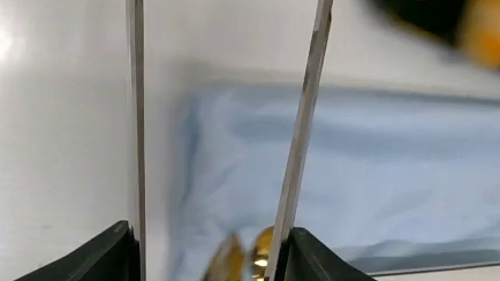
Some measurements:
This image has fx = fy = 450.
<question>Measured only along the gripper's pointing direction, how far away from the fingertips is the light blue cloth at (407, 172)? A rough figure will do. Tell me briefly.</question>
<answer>14 centimeters from the fingertips.</answer>
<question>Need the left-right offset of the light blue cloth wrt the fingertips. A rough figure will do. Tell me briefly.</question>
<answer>Roughly 14 centimeters right for the light blue cloth.</answer>
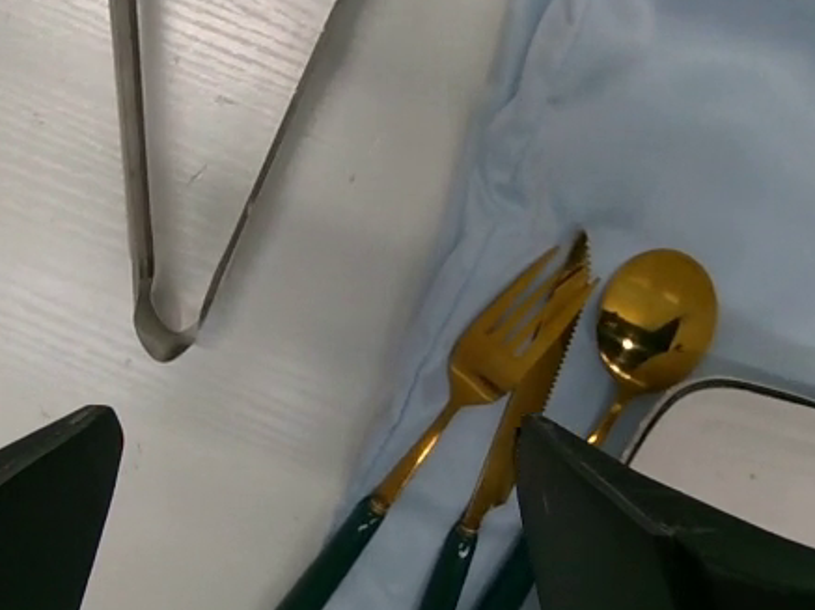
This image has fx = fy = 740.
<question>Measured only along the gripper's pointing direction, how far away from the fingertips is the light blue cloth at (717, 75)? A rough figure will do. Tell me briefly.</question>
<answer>11 centimeters from the fingertips.</answer>
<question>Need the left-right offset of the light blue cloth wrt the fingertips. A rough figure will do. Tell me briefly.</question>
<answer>Roughly 11 centimeters right for the light blue cloth.</answer>
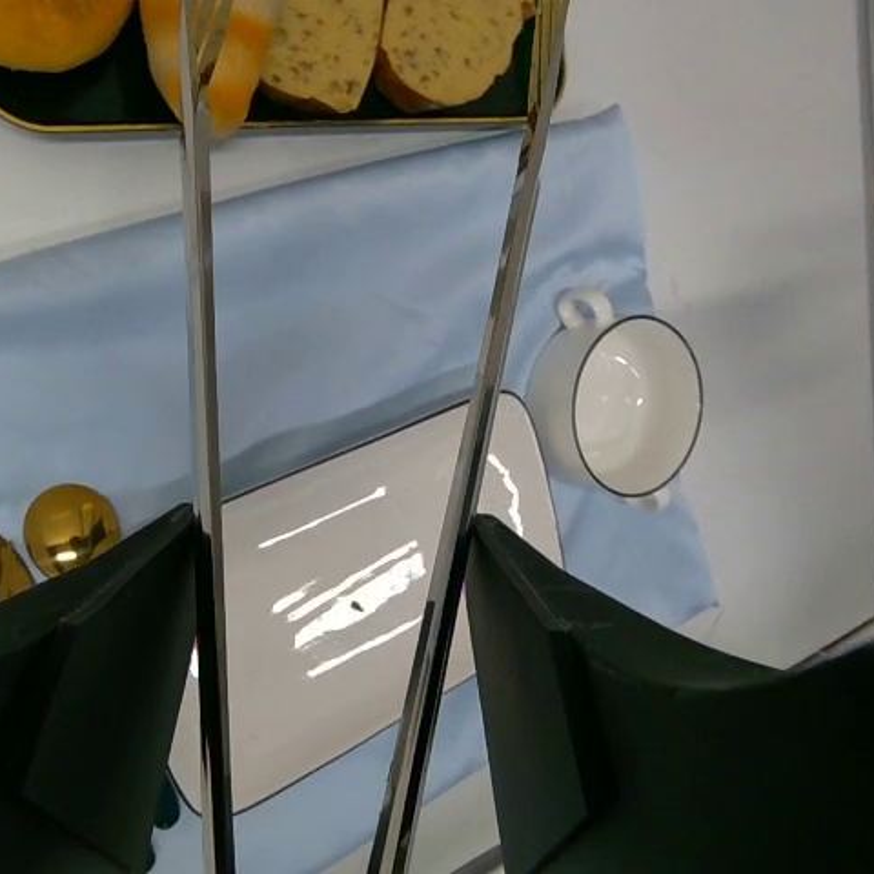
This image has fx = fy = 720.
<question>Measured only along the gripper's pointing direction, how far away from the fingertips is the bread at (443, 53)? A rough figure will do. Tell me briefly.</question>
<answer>31 centimeters from the fingertips.</answer>
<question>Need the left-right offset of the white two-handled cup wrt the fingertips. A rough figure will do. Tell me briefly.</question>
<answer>Roughly 17 centimeters right for the white two-handled cup.</answer>
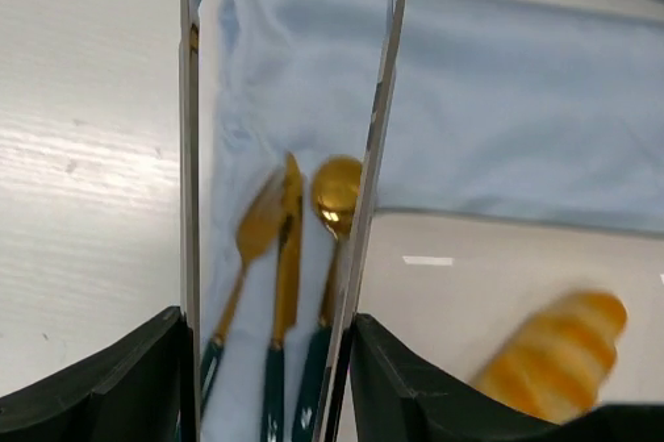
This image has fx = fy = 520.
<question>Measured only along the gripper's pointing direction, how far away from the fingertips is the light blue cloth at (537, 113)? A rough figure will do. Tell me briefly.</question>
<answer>20 centimeters from the fingertips.</answer>
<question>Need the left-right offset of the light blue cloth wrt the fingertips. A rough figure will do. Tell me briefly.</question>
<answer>Roughly 16 centimeters right for the light blue cloth.</answer>
